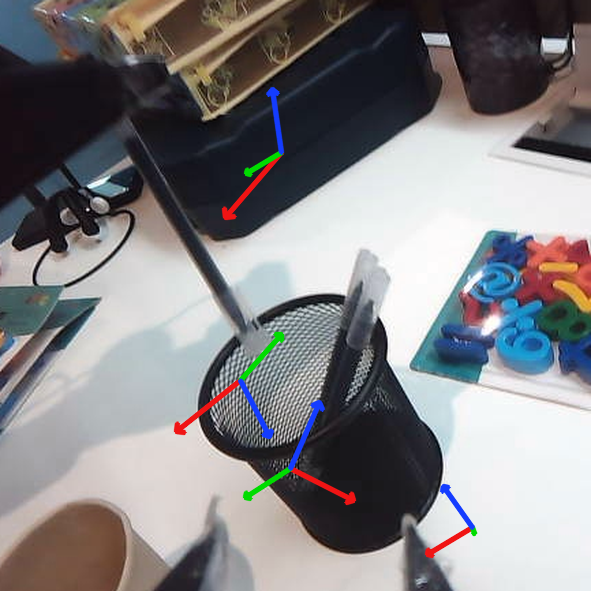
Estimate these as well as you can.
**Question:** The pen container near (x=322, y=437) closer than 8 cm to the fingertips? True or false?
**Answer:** False.

